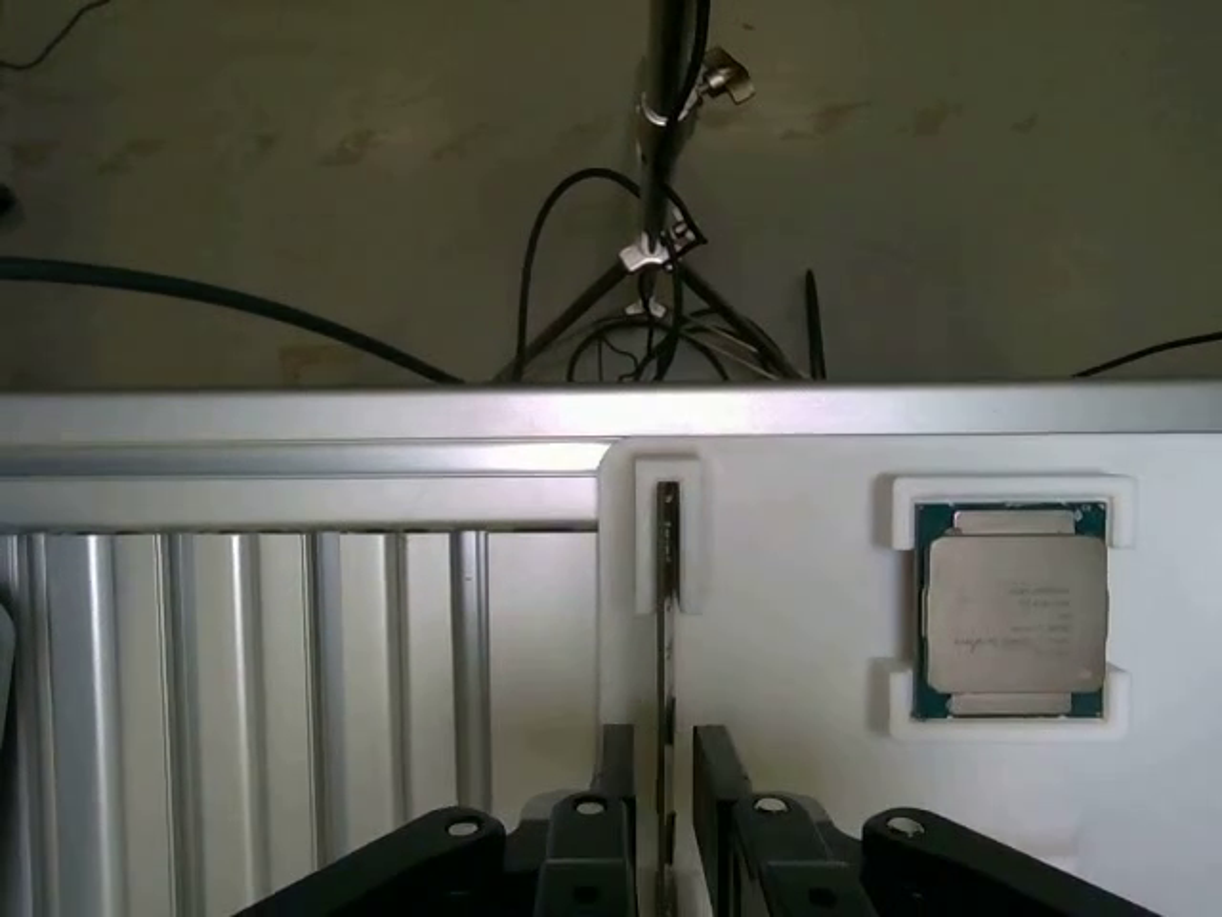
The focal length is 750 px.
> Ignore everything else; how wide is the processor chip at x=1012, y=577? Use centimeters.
About 4.3 centimetres
